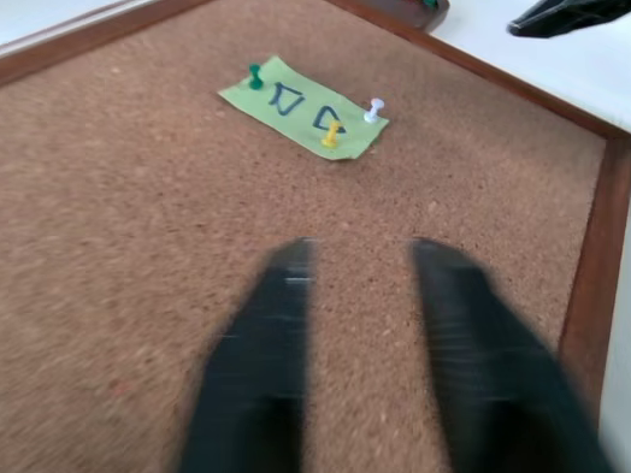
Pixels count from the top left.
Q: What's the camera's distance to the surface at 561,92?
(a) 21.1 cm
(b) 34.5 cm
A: (b)
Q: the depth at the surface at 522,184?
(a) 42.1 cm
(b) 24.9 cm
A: (b)
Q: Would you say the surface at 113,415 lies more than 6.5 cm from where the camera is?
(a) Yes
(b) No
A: (a)
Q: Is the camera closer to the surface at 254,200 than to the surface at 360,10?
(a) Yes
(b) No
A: (a)
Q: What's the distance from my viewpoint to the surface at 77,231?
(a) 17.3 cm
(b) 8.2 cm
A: (a)
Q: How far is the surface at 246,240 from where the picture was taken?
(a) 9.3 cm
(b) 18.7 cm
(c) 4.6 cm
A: (b)
